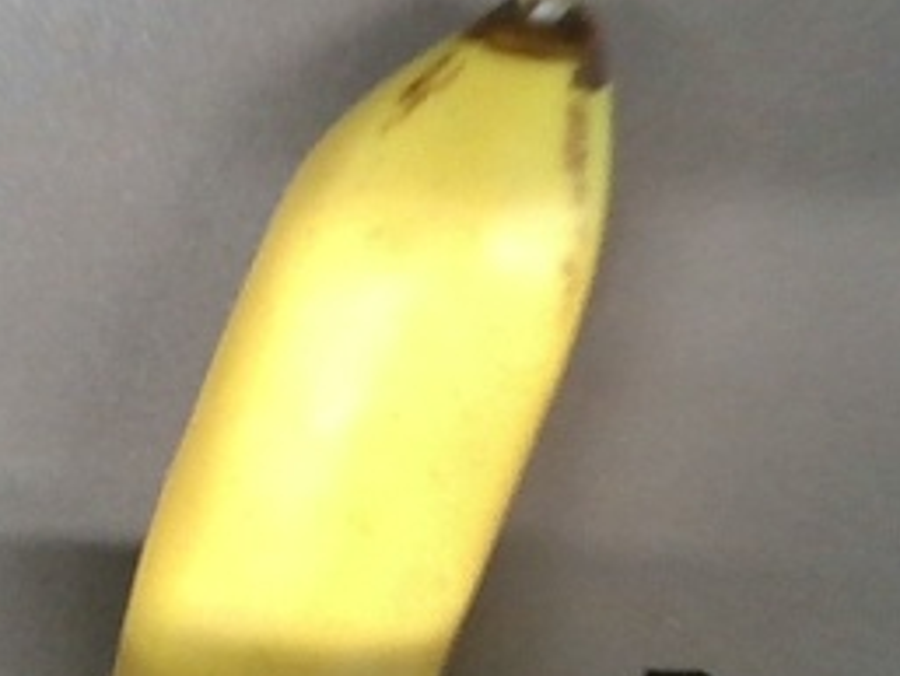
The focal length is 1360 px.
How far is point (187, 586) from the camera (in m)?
0.141
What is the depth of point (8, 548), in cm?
18.3
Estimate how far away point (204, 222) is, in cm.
17.1
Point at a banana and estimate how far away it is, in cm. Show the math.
Location: (404, 323)
Opposite edges: (163, 490), (485, 560)
Size in the image = √((485 - 163)² + (560 - 490)²) = 330 px
Real size ≈ 3.5 cm
Depth = focal length · real size / size in the image = 1360 · 3.5 / 330 = 14.4 cm
